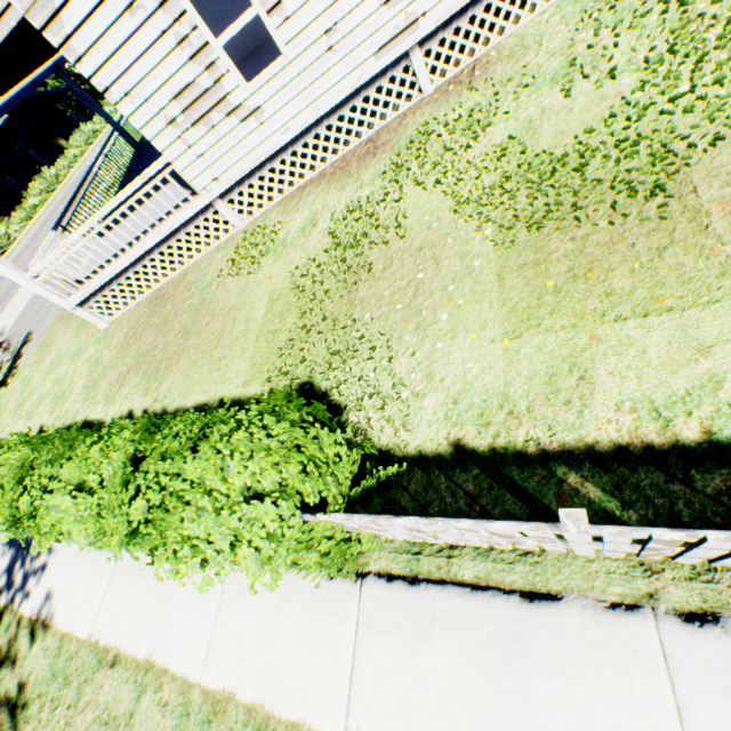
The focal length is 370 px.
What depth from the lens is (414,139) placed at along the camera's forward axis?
271 inches

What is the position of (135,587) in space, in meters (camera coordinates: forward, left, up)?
(4.80, 3.02, -2.92)

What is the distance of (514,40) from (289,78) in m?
4.24

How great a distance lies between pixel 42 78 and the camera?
12.5m

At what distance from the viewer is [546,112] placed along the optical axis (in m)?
5.41

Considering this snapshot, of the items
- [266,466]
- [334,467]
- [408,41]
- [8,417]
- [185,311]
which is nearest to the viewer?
[266,466]

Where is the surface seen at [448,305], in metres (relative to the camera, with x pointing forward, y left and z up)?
(4.59, -1.04, 0.75)

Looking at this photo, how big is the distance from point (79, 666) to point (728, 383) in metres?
7.62

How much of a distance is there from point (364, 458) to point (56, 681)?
4.99 m

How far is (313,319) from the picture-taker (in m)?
5.80

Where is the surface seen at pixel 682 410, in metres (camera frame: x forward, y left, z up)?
(2.91, -2.53, -0.36)

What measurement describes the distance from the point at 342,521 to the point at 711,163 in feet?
16.6

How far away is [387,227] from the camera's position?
19.5 feet

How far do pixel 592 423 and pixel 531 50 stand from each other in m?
6.83

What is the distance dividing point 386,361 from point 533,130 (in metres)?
4.11

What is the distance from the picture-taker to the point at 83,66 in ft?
20.1

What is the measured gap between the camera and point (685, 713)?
2.14 meters

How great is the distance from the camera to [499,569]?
2922 mm

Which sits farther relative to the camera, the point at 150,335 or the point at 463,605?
the point at 150,335

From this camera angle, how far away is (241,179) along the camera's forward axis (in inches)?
318

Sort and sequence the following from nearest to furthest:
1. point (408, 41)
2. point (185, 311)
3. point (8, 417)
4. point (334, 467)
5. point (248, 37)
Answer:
point (334, 467) < point (408, 41) < point (185, 311) < point (8, 417) < point (248, 37)

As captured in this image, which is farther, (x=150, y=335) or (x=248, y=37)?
(x=248, y=37)

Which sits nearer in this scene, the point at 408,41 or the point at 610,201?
the point at 610,201
